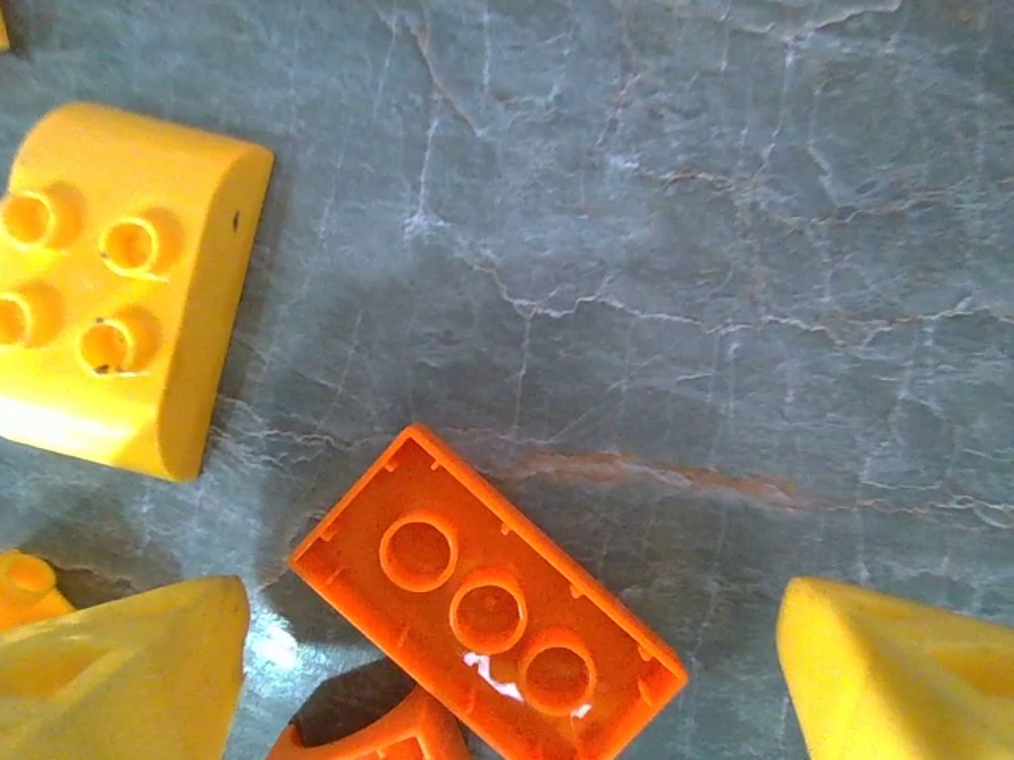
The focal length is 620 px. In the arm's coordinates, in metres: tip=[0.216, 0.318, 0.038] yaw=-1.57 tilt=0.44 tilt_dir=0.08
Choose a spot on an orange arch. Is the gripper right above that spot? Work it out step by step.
Orange arch: pixel (368, 735)
Spot straight below the gripper: (518, 577)
Gap right in the picture: about -0.025 m
Gap up in the picture: about -0.025 m
Picture right, in the arm's axes = (cos(yaw), sin(yaw)) = (cos(-1.57), sin(-1.57)) = (0.001, -1.000)
Picture up, in the arm's axes = (-sin(yaw), cos(yaw)) = (1.000, 0.001)
Move = gap right * picture right + gap up * picture up = -0.025 * (0.001, -1.000) + (-0.025) * (1.000, 0.001) = (-0.025, 0.025) m
Target = tip + move = (0.216, 0.318) + (-0.025, 0.025) = (0.191, 0.343) m
Distance to move = sqrt((-0.025)^2 + 0.025^2) = 0.035 m
Lined up (within 0.02 m)? 0.035 >= 0.02, so no
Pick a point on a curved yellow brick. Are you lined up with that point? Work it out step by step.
Curved yellow brick: pixel (119, 285)
Spot straight below the gripper: (518, 577)
Gap right in the picture: about -0.062 m
Gap up in the picture: about 0.049 m
Picture right, in the arm's axes = (cos(yaw), sin(yaw)) = (cos(-1.57), sin(-1.57)) = (0.001, -1.000)
Picture up, in the arm's axes = (-sin(yaw), cos(yaw)) = (1.000, 0.001)
Move = gap right * picture right + gap up * picture up = -0.062 * (0.001, -1.000) + 0.049 * (1.000, 0.001) = (0.049, 0.062) m
Target = tip + move = (0.216, 0.318) + (0.049, 0.062) = (0.265, 0.380) m
Distance to move = sqrt(0.049^2 + 0.062^2) = 0.079 m
Lined up (within 0.02 m)? 0.079 >= 0.02, so no
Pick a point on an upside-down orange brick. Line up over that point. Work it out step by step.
Upside-down orange brick: pixel (491, 611)
Spot straight below the gripper: (518, 577)
Gap right in the picture: about -0.005 m
Gap up in the picture: about -0.006 m
Picture right, in the arm's axes = (cos(yaw), sin(yaw)) = (cos(-1.57), sin(-1.57)) = (0.001, -1.000)
Picture up, in the arm's axes = (-sin(yaw), cos(yaw)) = (1.000, 0.001)
Move = gap right * picture right + gap up * picture up = -0.005 * (0.001, -1.000) + (-0.006) * (1.000, 0.001) = (-0.006, 0.005) m
Target = tip + move = (0.216, 0.318) + (-0.006, 0.005) = (0.210, 0.323) m
Distance to move = sqrt((-0.006)^2 + 0.005^2) = 0.008 m
Lined up already (within 0.02 m)? 0.008 < 0.02, so yes
